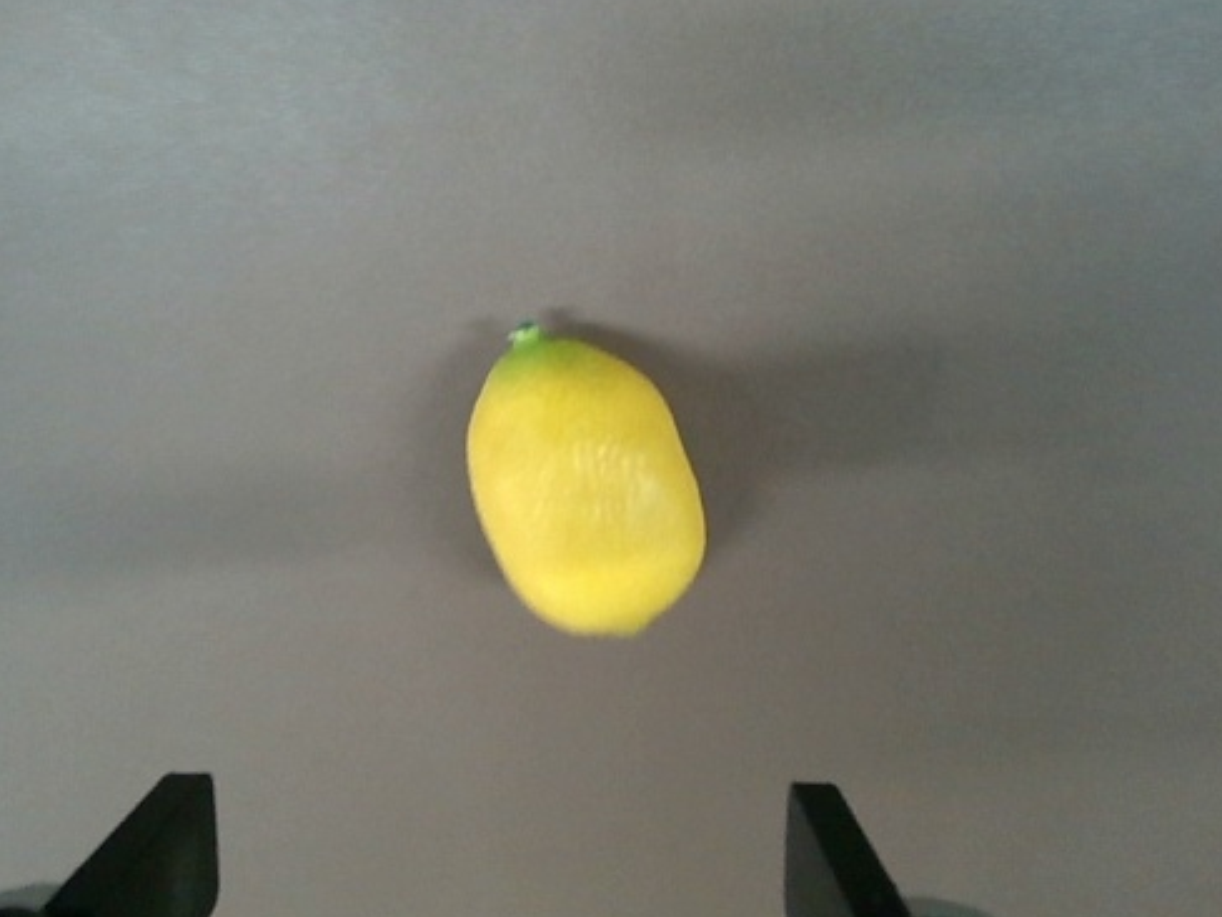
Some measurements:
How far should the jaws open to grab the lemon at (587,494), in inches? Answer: About 2 inches
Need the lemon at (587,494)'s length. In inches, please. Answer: About 4 inches
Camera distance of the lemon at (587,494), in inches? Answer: About 10 inches
